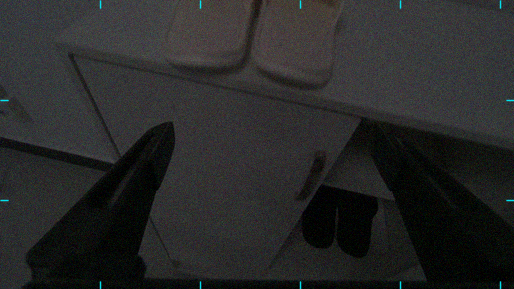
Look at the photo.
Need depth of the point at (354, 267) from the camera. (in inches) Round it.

26 inches

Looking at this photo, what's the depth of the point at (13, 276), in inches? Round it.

27 inches

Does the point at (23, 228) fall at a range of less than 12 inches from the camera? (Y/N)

N

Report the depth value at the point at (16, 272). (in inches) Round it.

27 inches

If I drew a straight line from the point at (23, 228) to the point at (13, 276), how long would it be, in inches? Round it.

5 inches

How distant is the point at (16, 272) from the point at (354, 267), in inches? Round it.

35 inches

